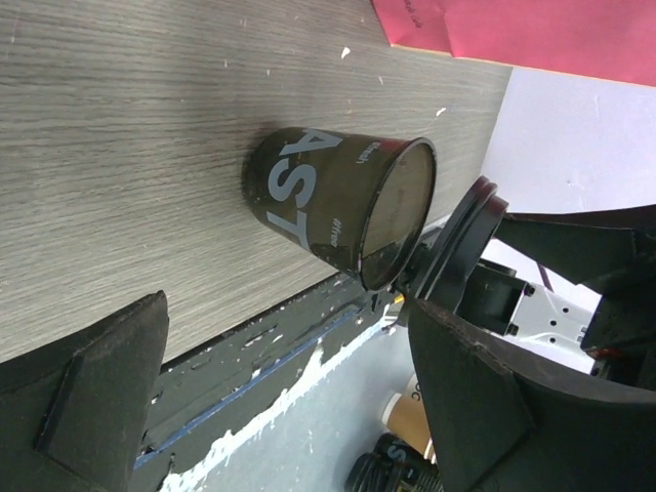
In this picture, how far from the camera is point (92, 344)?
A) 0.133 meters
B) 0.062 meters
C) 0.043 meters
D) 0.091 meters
D)

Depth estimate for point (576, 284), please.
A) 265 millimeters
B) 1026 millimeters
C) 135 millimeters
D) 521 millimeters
A)

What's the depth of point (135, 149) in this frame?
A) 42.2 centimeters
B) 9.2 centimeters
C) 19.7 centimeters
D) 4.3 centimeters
C)

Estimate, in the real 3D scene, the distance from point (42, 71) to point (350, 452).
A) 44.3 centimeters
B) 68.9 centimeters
B)

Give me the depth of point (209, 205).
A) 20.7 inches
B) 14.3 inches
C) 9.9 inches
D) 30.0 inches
C)

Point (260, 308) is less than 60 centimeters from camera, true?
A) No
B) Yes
B)

